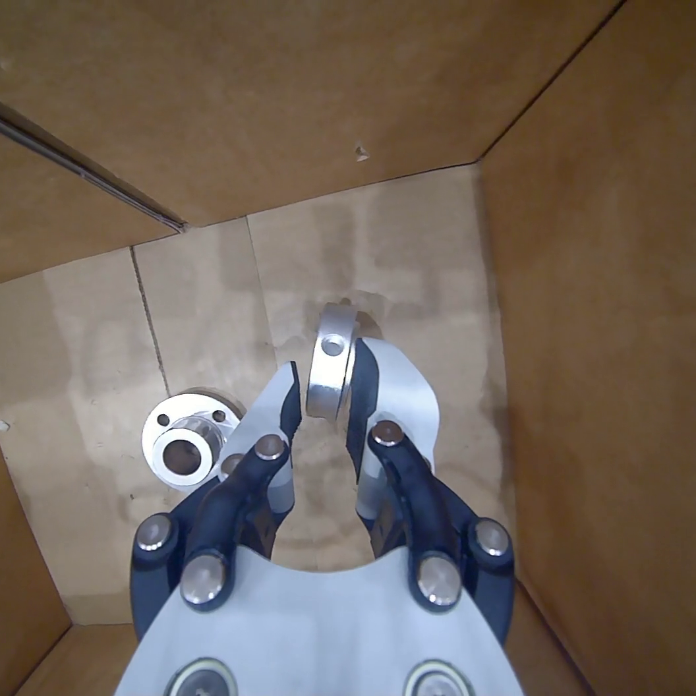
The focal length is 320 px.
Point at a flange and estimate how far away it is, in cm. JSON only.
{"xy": [186, 449], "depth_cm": 16.2}
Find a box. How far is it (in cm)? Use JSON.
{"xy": [614, 329], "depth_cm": 9.4}
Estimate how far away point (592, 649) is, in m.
0.120
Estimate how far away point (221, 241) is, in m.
0.161
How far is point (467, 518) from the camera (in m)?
0.074
